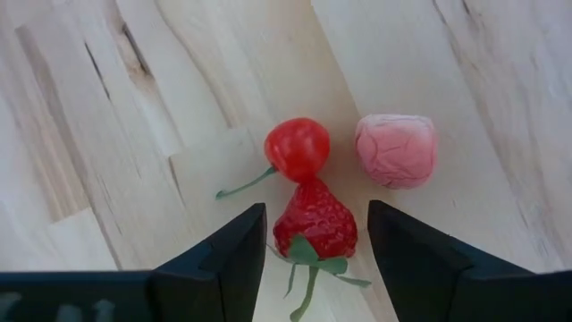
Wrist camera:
[request] In three-dimensional space, how far apart are the red strawberry near (x=312, y=223) and the round red cherry near (x=298, y=147)?
[reply] Straight line: 1.1 inches.
[request] Distance between pixel (x=508, y=232) and pixel (x=149, y=170) please
[reply] Just about 6.1 inches.
[request] The round red cherry near (x=298, y=147) or pixel (x=67, y=120): which one is nearer the camera?
[reply] I'd say the round red cherry near (x=298, y=147).
